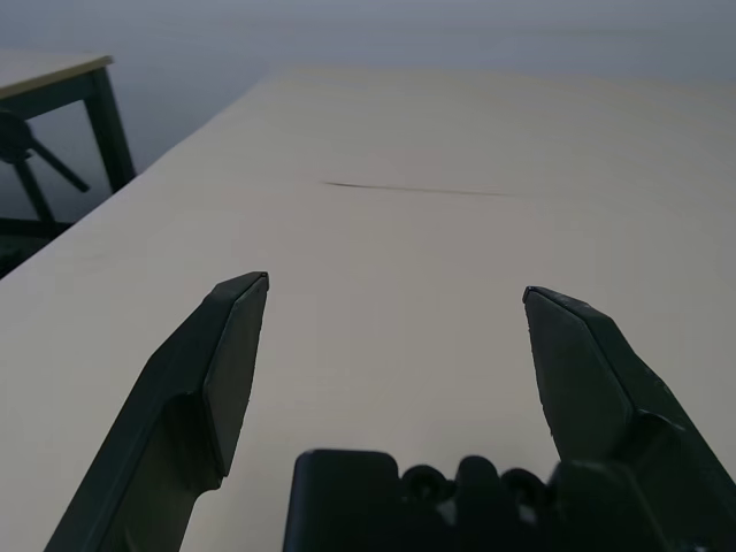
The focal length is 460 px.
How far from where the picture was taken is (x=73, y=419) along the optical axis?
21.1 cm

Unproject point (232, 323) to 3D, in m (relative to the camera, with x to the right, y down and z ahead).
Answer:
(-0.028, 0.009, 0.094)

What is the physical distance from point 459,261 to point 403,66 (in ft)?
2.008

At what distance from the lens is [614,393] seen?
0.080 meters

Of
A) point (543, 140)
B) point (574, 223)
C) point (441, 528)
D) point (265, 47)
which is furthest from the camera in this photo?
point (265, 47)

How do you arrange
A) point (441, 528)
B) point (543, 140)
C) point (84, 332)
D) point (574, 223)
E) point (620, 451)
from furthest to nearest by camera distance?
point (543, 140) > point (574, 223) > point (84, 332) > point (620, 451) > point (441, 528)

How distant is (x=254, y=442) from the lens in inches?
7.92

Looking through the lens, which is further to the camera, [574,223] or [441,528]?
[574,223]

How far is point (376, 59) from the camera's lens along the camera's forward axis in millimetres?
815

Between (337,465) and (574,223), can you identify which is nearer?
(337,465)

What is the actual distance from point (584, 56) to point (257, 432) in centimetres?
79.0

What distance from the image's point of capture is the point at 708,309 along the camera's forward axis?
0.877ft

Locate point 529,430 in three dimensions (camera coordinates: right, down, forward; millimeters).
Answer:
(72, 68, 201)

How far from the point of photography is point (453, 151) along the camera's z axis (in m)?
0.490

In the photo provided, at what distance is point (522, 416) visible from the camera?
8.19 inches

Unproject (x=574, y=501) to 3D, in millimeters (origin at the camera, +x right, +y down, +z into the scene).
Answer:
(29, 31, 63)

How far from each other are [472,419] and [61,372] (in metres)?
0.212

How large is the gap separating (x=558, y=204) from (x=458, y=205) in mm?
85

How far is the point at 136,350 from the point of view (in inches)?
9.78

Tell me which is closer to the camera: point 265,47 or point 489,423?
point 489,423

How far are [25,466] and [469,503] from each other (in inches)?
8.34

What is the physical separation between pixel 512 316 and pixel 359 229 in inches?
5.72

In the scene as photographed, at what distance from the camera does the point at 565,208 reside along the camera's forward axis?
381mm
